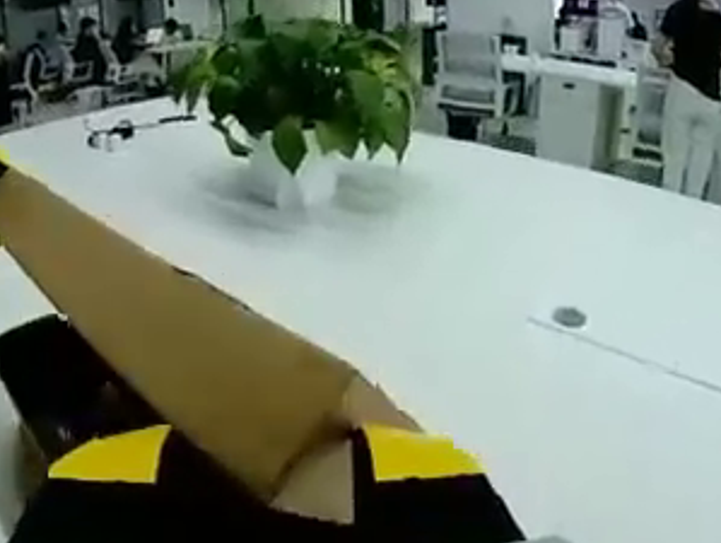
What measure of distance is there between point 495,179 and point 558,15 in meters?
5.638

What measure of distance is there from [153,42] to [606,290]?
6.131 metres

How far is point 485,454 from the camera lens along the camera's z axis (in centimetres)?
36.3

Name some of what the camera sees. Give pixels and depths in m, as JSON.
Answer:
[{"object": "box", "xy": [71, 389], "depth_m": 0.349}, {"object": "plant", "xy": [309, 100], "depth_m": 0.661}, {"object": "lid", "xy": [153, 317], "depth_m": 0.136}]

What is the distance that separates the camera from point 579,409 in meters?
0.402

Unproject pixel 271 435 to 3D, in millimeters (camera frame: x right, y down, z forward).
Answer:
(-18, 36, 105)

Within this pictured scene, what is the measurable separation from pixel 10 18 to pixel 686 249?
697.1cm

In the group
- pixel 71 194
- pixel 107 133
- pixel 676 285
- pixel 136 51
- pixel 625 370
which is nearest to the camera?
pixel 625 370

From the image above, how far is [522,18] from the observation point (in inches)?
193.21

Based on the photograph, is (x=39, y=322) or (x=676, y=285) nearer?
(x=39, y=322)

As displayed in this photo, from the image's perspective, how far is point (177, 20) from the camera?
544.0 cm

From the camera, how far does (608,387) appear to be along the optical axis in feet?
1.388

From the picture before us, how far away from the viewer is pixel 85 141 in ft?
3.860

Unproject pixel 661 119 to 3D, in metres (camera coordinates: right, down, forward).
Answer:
(1.741, -0.767, 2.415)

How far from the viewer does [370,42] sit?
0.681 meters

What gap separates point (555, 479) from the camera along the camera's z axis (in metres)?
0.338

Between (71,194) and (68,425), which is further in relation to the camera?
(71,194)

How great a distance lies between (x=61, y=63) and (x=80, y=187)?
5.626 meters
